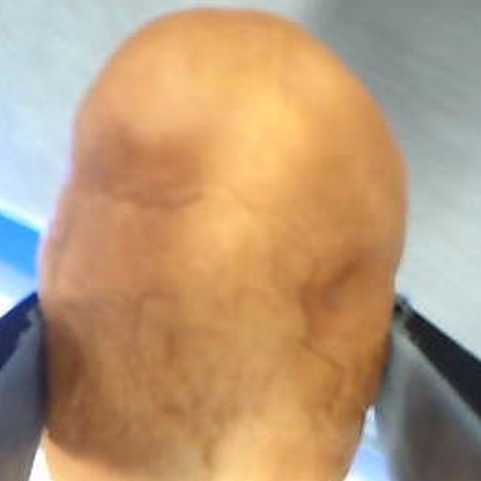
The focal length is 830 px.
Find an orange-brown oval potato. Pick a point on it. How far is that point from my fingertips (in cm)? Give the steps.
Where the fingertips would meet: at (222, 312), depth ≈ 13.4 cm
Orange-brown oval potato: at (222, 251), depth ≈ 11.1 cm
Ahead = object depth - fingertip depth = 11.1 - 13.4 = -2.3 cm
Right of the fingertips ≈ 0.0 cm
Down from the fingertips ≈ -1.3 cm
Distance = √(ahead² + right² + down²) = √((-2.3)² + 0.0² + (-1.3)²) = 2.6 cm
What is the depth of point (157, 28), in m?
0.12
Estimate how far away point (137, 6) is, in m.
0.23
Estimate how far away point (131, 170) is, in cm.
11.5
